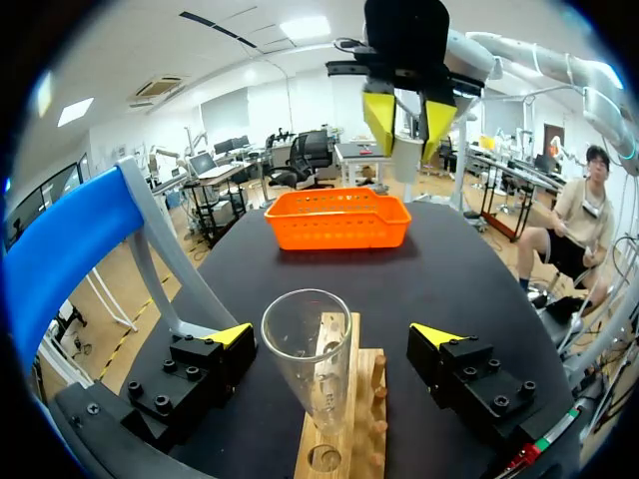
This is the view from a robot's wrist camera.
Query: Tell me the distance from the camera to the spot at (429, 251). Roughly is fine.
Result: Roughly 0.4 m.
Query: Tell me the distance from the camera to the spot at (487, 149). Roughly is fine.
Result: Roughly 3.2 m.
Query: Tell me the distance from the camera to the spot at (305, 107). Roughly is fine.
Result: Roughly 4.1 m.
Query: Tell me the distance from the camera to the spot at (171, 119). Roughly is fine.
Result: Roughly 3.4 m.
